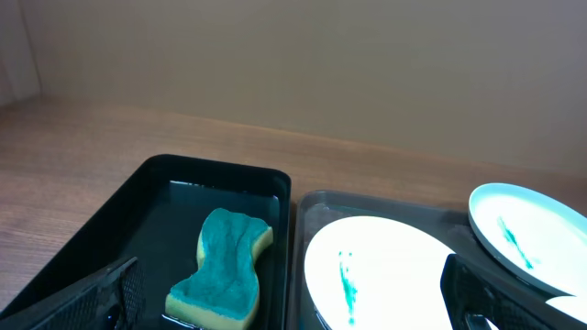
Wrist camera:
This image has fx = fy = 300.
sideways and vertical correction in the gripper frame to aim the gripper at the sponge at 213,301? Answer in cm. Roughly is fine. left by 6, down by 12
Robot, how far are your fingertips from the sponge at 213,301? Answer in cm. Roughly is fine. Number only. 17
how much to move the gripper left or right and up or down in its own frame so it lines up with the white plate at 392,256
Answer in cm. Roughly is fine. right by 11, down by 17
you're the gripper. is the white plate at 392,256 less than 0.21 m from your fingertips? No.
